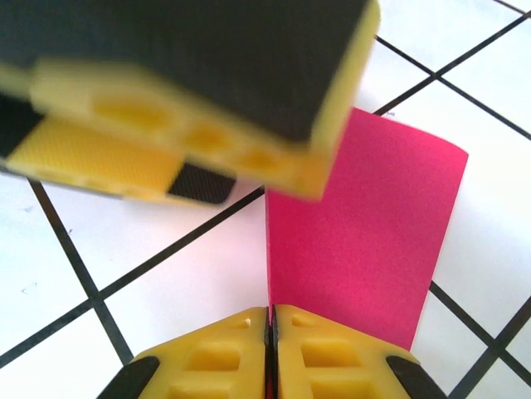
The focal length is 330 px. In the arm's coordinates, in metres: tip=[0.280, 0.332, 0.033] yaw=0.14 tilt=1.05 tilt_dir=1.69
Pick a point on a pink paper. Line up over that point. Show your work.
Pink paper: pixel (353, 255)
Where the gripper would land: (270, 339)
Error right in the image ~ 0.031 m
Error up in the image ~ 0.030 m
Image right, in the arm's axes = (cos(yaw), sin(yaw)) = (cos(0.14), sin(0.14)) = (0.990, 0.140)
Image up, in the arm's axes = (-sin(yaw), cos(yaw)) = (-0.140, 0.990)
Move = error right * image right + error up * image up = 0.031 * (0.990, 0.140) + 0.030 * (-0.140, 0.990) = (0.026, 0.034) m
Target = tip + move = (0.280, 0.332) + (0.026, 0.034) = (0.306, 0.366) m
Length of the move = sqrt(0.026**2 + 0.034**2) = 0.043 m
Lined up already (within 0.02 m)? 0.043 >= 0.02, so no
